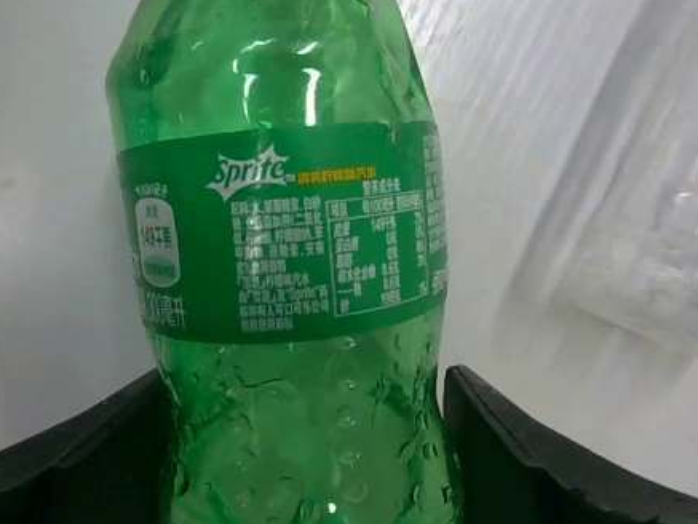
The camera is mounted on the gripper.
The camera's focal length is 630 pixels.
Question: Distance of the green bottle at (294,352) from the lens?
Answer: Approximately 96 mm.

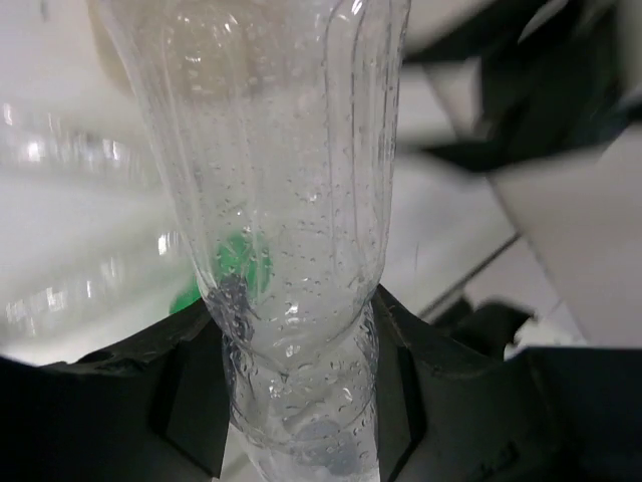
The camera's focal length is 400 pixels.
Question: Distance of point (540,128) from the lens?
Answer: Approximately 201 mm.

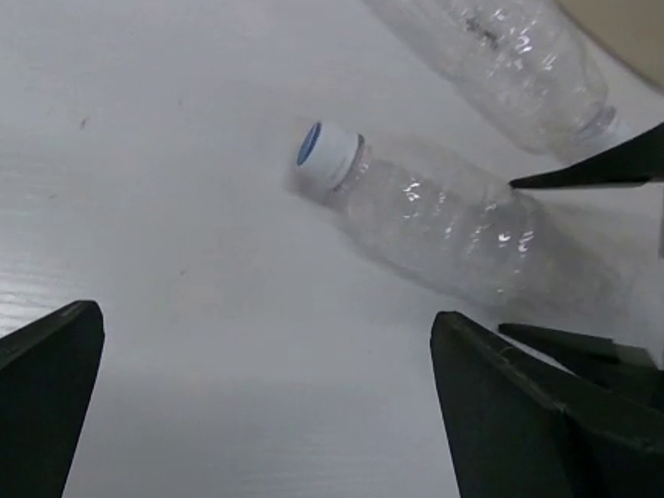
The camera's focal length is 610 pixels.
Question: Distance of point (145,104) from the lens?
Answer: Approximately 300 mm.

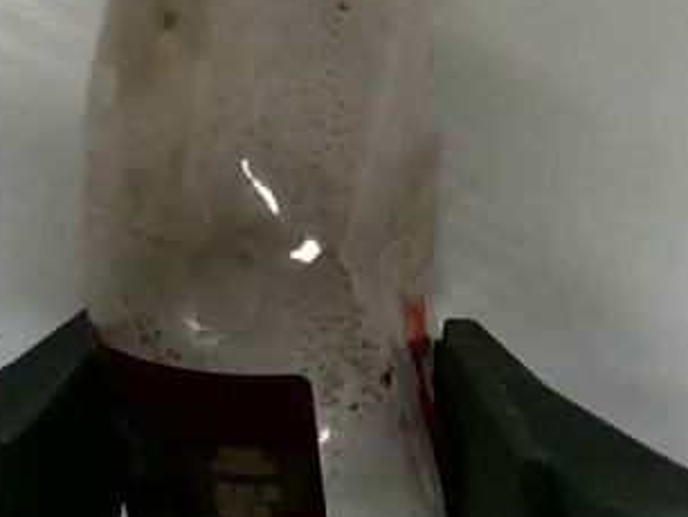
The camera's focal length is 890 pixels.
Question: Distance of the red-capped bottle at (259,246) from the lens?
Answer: Approximately 106 mm.

